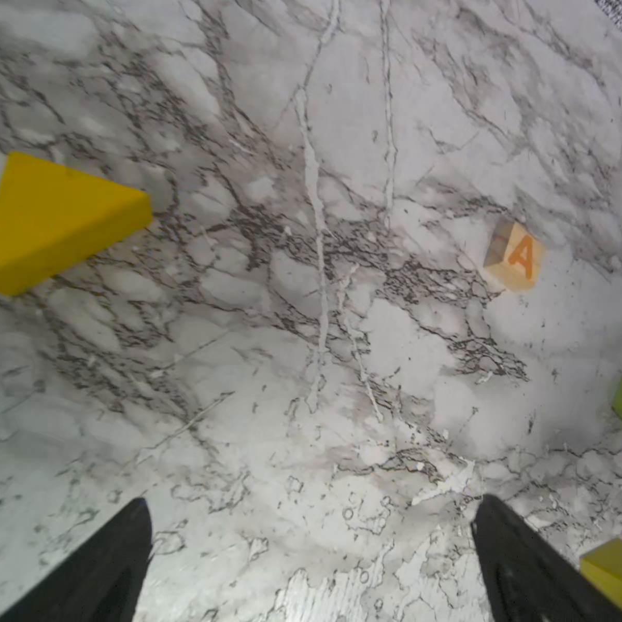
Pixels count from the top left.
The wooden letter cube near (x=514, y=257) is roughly 3.4 cm across.
